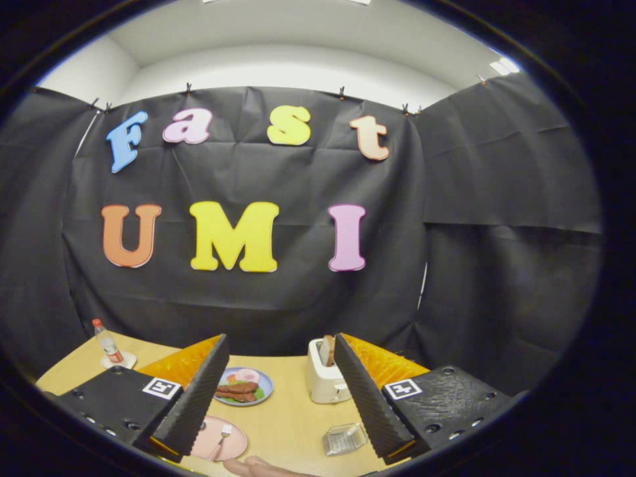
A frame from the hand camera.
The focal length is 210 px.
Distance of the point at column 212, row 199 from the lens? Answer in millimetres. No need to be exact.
704 mm

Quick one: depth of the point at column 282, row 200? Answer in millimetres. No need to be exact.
779 mm

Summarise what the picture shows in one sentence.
A fisheye view past two gripper fingers shows a wooden table with plates of food, a toaster and a bottle, in front of a black curtain with colourful letters reading "Fast UMI".

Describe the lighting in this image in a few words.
Bright, even indoor lighting

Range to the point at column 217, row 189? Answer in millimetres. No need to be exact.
706 mm

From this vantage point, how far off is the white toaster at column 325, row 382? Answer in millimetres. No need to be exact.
408 mm

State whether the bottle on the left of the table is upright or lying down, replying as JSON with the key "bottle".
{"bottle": "upright"}

